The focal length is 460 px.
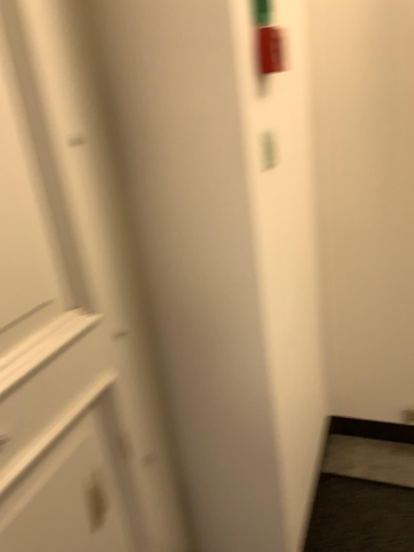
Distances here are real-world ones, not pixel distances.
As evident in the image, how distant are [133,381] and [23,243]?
419 mm

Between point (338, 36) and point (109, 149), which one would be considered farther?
point (338, 36)

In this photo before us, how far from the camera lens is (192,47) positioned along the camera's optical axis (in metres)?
0.89

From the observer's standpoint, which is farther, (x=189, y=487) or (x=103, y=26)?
(x=189, y=487)

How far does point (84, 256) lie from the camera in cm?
88

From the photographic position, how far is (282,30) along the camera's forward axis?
1.05m

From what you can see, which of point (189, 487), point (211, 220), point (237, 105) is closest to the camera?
point (237, 105)

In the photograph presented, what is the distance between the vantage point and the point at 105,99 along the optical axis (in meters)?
0.91

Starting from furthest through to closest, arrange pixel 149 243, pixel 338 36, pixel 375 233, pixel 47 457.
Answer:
pixel 375 233 > pixel 338 36 > pixel 149 243 > pixel 47 457

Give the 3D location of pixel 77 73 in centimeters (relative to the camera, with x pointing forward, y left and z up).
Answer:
(85, 24, 37)

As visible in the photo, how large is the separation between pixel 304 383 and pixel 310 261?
0.40 m

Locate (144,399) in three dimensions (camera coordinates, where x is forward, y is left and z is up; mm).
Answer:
(1075, 145, -304)

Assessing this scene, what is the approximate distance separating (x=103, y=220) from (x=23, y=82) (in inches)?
11.2

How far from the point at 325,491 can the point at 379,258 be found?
2.89 ft

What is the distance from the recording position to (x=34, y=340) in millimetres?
795

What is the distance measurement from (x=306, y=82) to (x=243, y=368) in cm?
92

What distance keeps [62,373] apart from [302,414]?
829mm

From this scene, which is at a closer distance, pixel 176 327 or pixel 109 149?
pixel 109 149

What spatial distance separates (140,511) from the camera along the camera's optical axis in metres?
1.09

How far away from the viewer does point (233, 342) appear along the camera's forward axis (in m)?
1.12

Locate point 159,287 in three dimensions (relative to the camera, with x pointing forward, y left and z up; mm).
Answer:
(1116, 114, -41)

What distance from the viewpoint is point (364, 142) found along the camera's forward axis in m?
1.54

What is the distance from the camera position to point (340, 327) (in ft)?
5.95
